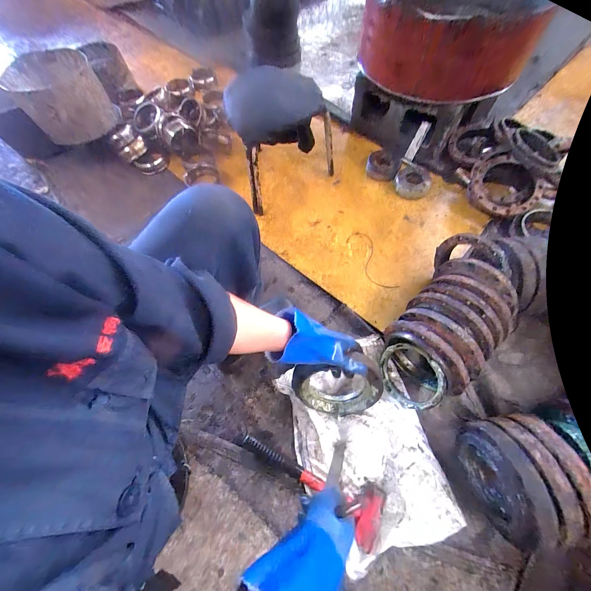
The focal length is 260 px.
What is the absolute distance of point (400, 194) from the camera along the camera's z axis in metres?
0.902

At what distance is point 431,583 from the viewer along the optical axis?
506 millimetres

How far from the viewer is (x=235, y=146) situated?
3.435 ft

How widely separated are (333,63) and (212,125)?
638 mm

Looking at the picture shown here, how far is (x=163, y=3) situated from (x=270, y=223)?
7.018 ft

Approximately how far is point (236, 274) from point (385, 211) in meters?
0.711

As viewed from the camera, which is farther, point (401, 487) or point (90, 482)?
point (401, 487)

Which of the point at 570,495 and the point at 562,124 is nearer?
the point at 570,495

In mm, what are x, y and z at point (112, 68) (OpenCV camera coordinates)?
(-869, -1077, 1222)

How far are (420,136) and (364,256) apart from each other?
0.522 metres

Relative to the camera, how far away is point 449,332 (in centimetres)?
53.9

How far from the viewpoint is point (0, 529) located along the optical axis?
0.498 ft

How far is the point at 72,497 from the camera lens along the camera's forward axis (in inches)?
7.05

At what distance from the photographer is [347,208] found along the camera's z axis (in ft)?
2.969

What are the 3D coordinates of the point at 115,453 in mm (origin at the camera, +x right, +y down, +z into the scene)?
(-142, 125, 204)

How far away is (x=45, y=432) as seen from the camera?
0.563 ft

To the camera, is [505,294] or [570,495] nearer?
[570,495]

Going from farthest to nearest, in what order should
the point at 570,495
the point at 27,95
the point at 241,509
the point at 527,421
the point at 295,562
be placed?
the point at 27,95 → the point at 241,509 → the point at 527,421 → the point at 570,495 → the point at 295,562

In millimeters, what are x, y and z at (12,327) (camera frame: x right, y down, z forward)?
(-165, 19, 151)

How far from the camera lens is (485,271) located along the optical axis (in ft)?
1.936

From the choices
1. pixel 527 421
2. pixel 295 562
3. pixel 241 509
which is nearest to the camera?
pixel 295 562

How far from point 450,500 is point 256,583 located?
0.436 m

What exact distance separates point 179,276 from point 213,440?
508mm
